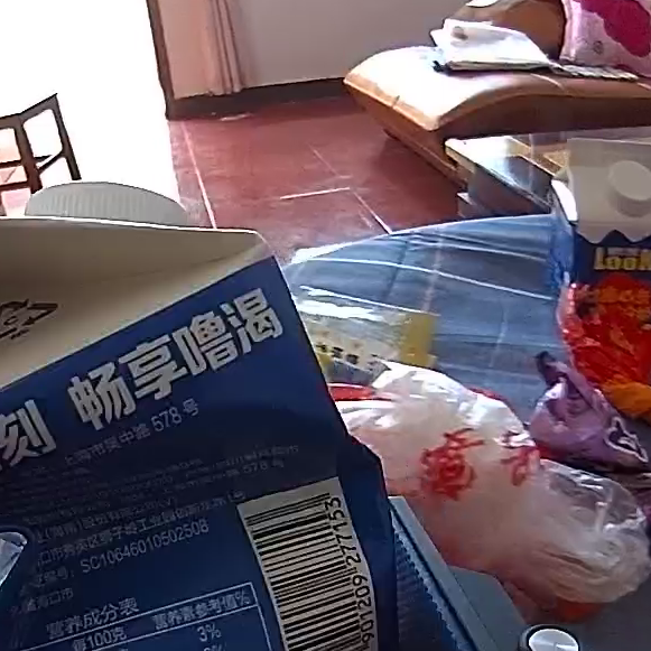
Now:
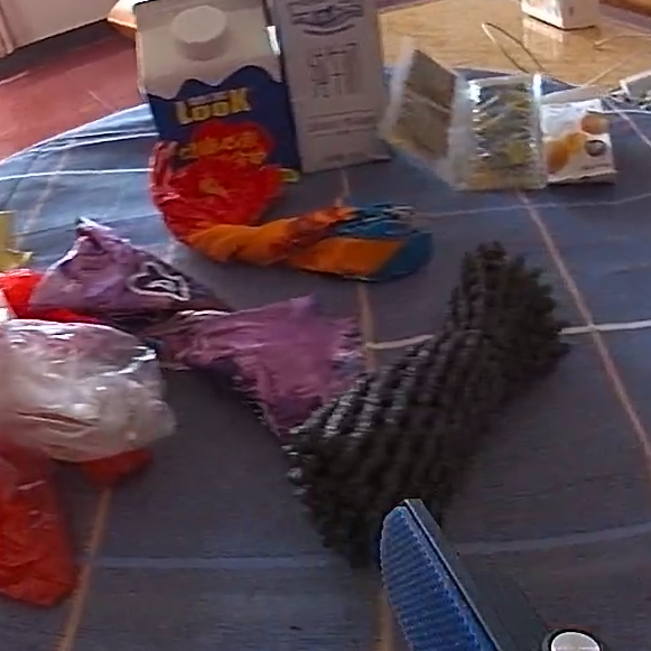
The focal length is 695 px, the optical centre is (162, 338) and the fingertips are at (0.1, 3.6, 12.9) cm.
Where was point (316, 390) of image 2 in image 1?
out of view
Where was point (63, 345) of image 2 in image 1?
[589, 495]
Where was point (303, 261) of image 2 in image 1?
out of view
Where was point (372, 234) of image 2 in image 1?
out of view
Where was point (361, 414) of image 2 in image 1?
out of view
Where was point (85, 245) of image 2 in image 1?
[566, 387]
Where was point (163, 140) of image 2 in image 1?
[573, 279]
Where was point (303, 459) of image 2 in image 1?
out of view
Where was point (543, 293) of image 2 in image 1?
out of view
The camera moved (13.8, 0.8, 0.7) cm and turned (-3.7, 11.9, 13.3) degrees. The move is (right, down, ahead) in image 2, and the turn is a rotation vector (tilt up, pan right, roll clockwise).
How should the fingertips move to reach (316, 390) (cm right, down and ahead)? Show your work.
Same point in image 1: out of view, so can't triangulate
Depth ≈ 21.5 cm
Right of the camera ≈ 4.9 cm
Down from the camera ≈ 1.7 cm
From the fingertips = (right, down, depth) - fingertips = (4.9, 1.7, 21.5) - (0.1, 3.6, 12.9) = (4.8, -1.9, 8.6) cm
If I closed now, would that point be between the fingertips? no
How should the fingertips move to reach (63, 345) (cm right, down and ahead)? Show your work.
Same point in image 1: (589, 495)
Lens distortion: too large to triangulate
Depth ≈ 21.9 cm
Right of the camera = (x - centre x) * depth / focal length = (63 - 162) * 21.9 / 695 = -3.1 cm
Down from the camera = (y - centre y) * depth / focal length = (345 - 338) * 21.9 / 695 = 0.2 cm
From the fingertips = (right, down, depth) - fingertips = (-3.1, 0.2, 21.9) - (0.1, 3.6, 12.9) = (-3.2, -3.4, 9.0) cm
If I closed now, would that point be between the fingertips? no
